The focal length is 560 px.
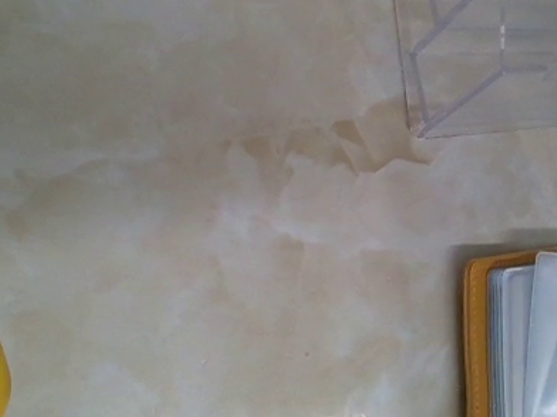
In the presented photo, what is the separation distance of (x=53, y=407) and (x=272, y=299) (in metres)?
0.074

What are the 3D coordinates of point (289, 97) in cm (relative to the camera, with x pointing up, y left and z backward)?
(3.9, -0.4, -19.5)

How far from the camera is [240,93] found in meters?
0.187

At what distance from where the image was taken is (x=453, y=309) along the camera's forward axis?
0.748 ft

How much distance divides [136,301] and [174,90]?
0.067 metres

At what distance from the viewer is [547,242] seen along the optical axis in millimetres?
252

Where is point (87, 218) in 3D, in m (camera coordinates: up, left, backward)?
(-0.003, 0.056, -0.167)

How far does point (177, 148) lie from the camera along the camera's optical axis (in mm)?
178

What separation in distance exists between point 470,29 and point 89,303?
183 millimetres

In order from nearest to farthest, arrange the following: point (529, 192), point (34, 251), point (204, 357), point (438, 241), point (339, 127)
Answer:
1. point (34, 251)
2. point (204, 357)
3. point (339, 127)
4. point (438, 241)
5. point (529, 192)

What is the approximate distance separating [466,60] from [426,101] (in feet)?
0.095

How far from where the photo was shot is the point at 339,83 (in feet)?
0.667

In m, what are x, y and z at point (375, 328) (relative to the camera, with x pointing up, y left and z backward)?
(-0.044, -0.036, -0.212)

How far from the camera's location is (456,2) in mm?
227

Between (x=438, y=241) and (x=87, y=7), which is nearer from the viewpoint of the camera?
(x=87, y=7)

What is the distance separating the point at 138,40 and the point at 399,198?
0.112 m

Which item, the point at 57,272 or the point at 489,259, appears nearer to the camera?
the point at 57,272

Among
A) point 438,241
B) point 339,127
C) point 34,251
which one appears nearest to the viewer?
point 34,251

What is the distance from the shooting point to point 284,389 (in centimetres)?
19.6

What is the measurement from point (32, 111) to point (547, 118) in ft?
0.704

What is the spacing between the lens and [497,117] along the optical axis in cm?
23.7

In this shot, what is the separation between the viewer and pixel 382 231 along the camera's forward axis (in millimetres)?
213
